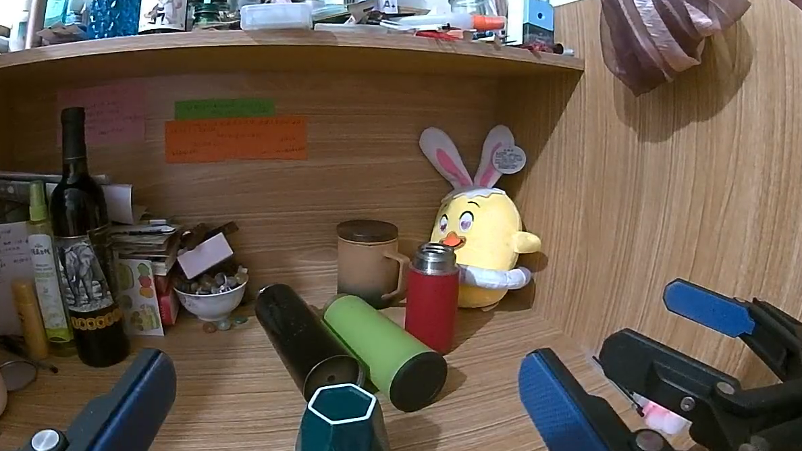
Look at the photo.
From the camera's viewpoint, the closer of the plush chick at pixel (479,237) and the red thermos at pixel (430,298) is the red thermos.
The camera sees the wine bottle at pixel (85,258) at a depth of 380 millimetres.
Measured from the camera, the green flask at pixel (383,351) is 390 millimetres away.
From the look of it, the small bowl at pixel (212,302) is 523 millimetres from the camera.
Of the black flask at pixel (304,338) and the lidded mug at pixel (368,263), the camera is farther from the lidded mug.
To grasp the green flask at pixel (383,351), the gripper must open about 58 millimetres.
